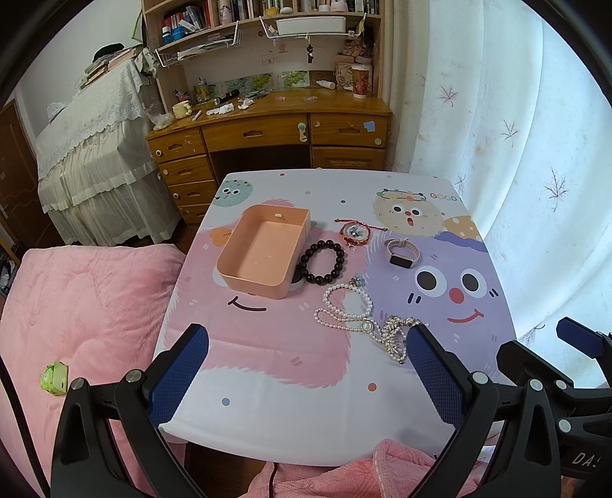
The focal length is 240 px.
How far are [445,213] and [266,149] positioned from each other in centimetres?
109.6

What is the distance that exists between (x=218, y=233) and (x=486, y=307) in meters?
0.578

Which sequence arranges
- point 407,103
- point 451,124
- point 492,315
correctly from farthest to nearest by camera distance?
point 407,103 → point 451,124 → point 492,315

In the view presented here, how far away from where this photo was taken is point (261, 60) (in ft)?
3.303

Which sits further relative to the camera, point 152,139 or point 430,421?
point 152,139

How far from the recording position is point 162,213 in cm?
126.8

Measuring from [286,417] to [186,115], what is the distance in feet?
4.311

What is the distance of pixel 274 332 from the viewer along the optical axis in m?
0.356

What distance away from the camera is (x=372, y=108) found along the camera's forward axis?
812mm

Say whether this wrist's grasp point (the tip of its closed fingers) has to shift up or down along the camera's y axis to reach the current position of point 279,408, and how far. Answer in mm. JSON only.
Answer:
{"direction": "down", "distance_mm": 175}

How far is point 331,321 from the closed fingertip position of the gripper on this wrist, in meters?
0.243

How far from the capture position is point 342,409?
0.909ft

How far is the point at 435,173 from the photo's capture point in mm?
614

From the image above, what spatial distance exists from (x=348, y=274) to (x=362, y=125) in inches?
29.63

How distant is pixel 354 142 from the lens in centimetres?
92.1

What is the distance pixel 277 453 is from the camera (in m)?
0.241

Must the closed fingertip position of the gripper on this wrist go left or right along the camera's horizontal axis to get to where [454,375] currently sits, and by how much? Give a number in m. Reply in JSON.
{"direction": "right", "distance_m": 0.057}

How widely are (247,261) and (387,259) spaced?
0.874ft

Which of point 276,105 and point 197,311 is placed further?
point 276,105

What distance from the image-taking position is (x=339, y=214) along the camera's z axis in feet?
1.666

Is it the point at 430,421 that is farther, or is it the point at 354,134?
the point at 354,134

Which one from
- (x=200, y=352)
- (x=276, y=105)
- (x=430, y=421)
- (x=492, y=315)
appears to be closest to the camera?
(x=200, y=352)

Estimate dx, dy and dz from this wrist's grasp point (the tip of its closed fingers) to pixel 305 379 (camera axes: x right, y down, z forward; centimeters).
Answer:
(0.2, 13.6, 17.8)

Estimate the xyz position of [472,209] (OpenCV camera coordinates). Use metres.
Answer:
(0.429, -0.129, 0.478)

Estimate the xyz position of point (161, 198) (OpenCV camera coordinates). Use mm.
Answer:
(-885, -380, 1234)

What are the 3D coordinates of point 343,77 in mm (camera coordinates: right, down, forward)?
(209, -981, 976)

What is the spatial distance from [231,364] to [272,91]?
1.355 metres
